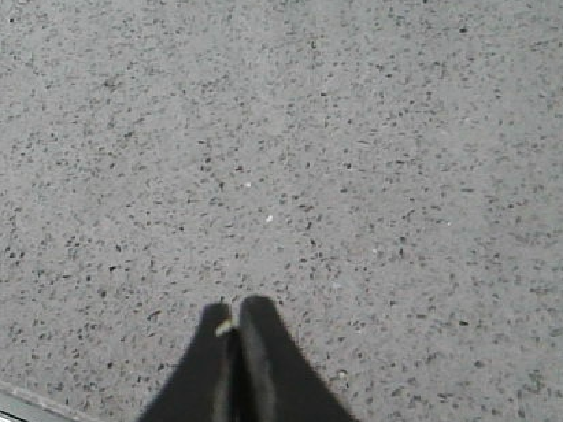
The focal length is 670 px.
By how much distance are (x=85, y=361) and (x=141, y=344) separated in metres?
0.021

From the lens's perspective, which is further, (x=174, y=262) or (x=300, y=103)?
(x=300, y=103)

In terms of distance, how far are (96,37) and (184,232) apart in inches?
5.25

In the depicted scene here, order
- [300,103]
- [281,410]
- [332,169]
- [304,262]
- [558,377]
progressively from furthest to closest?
[300,103]
[332,169]
[304,262]
[558,377]
[281,410]

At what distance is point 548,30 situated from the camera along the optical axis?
31.0 centimetres

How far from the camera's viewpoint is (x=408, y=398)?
0.227 metres

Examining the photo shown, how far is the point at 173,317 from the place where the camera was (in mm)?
250

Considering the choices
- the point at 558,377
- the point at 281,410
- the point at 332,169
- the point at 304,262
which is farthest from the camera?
the point at 332,169

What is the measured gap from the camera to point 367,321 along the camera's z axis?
242 millimetres

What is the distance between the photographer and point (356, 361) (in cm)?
23.5

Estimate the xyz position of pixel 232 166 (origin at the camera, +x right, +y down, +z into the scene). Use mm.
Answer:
(-21, -19, 285)

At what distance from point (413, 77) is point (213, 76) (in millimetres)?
92

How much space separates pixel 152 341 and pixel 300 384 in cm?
16.8

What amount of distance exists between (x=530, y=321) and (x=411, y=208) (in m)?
0.058

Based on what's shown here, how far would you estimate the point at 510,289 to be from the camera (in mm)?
244

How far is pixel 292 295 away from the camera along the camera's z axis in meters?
0.250

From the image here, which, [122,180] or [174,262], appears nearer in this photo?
[174,262]

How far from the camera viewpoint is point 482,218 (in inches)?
10.25

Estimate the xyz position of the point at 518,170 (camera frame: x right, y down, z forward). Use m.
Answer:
(0.092, -0.016, 0.271)

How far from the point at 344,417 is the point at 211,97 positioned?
244mm

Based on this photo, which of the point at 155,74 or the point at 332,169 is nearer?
the point at 332,169

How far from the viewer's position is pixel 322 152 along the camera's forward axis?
0.935 ft

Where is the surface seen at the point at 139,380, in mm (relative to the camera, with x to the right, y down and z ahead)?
(-50, 59, 238)
